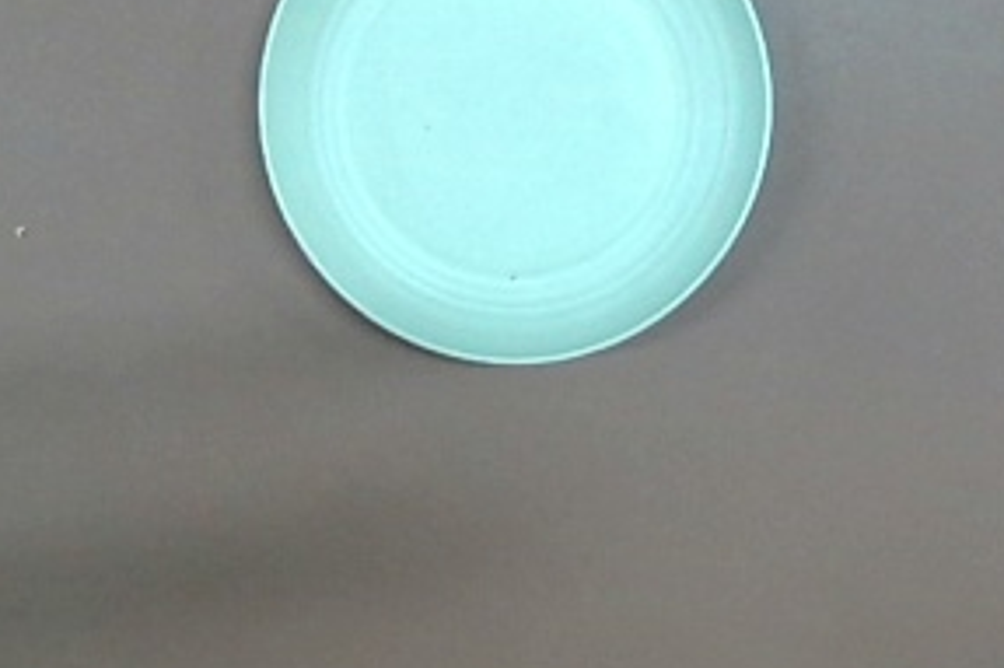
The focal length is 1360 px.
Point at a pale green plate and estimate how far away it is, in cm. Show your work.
Location: (515, 68)
Edge pixels: (260, 104), (767, 104)
Size in the image = 767 - 260 = 507 px
True size ~ 22.3 cm
Distance from the camera = focal length * true size / size in the image = 1360 * 22.3 / 507 = 59.8 cm
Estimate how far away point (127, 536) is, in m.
0.641
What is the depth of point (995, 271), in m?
0.628
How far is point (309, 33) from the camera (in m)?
0.595
